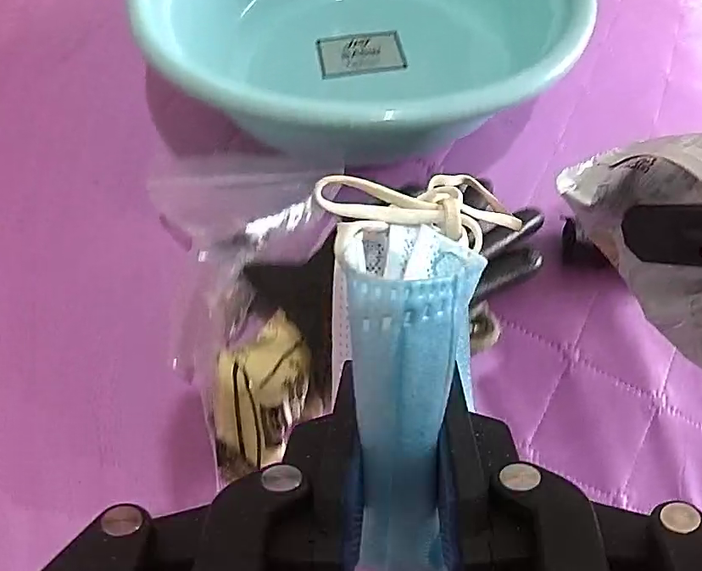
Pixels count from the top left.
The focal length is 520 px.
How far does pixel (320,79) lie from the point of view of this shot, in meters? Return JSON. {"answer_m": 0.328}
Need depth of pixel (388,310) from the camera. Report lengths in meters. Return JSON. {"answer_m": 0.083}
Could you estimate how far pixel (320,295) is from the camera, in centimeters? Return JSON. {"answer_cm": 20.5}
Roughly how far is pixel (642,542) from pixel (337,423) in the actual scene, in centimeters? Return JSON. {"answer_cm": 5.7}
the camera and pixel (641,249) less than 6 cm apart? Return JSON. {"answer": false}
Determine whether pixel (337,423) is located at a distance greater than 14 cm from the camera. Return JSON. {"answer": false}
